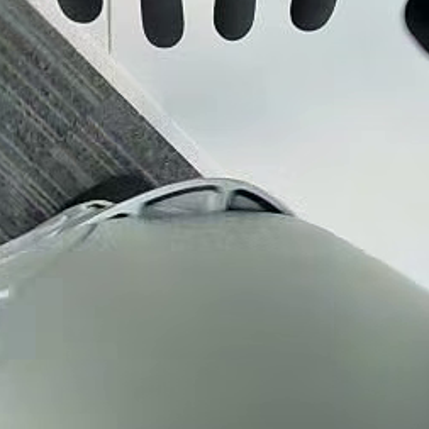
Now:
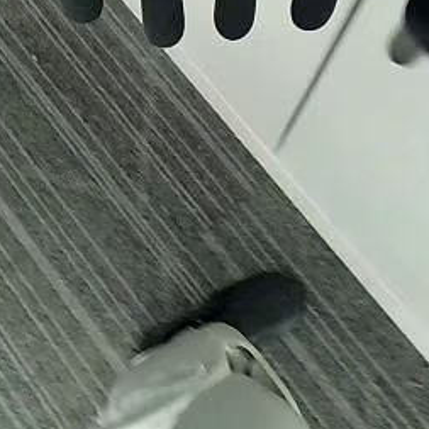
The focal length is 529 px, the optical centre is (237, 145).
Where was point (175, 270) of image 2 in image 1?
[25, 186]
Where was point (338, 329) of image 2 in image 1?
hidden
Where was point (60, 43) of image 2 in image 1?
out of view
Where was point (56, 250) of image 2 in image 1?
out of view
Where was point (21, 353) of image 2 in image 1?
out of view
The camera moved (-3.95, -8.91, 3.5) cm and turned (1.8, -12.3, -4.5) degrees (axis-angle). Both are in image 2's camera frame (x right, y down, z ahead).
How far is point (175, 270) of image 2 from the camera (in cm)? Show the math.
Match in image 1: (25, 186)
Lens distortion: small
With the camera's turn undone = (25, 186) rotated by (-1.8, 12.3, 4.5) degrees = (145, 188)
Parallax in y = 188 − 270 = -82 px
Pixels from centre = 188 − 145 = 43 px
Depth = (focal length × move down − pixels from centre × move ahead) ÷ parallax = (529 × (-8.91) − 43 × 3.5) ÷ (-82) = (-4713.39 − 150.5) ÷ (-82) = -4863.89 ÷ (-82) = 59.3 cm
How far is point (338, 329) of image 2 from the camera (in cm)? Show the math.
Match in image 1: hidden, so can't triangulate
Depth by eye ≈ 57.4 cm
